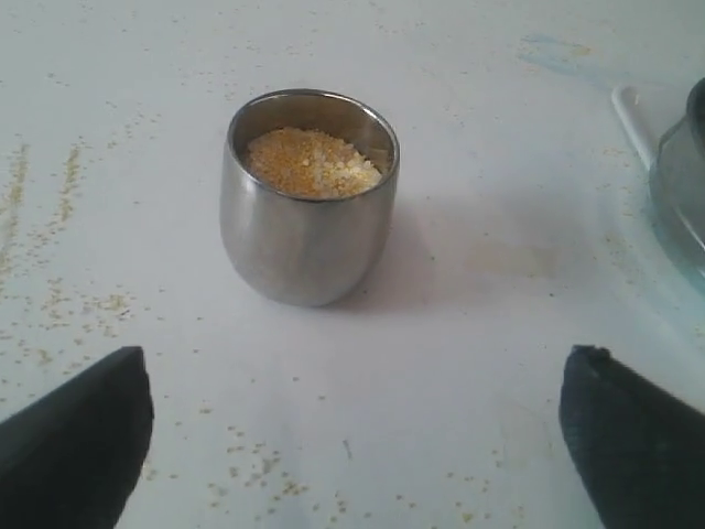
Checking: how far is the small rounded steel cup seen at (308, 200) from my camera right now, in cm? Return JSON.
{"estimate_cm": 19.1}
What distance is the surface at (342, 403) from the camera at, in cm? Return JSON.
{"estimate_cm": 21.9}
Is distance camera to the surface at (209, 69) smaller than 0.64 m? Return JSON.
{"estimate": true}
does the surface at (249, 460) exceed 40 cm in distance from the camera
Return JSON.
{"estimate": false}
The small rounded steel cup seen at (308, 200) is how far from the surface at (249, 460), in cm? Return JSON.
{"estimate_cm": 9.8}
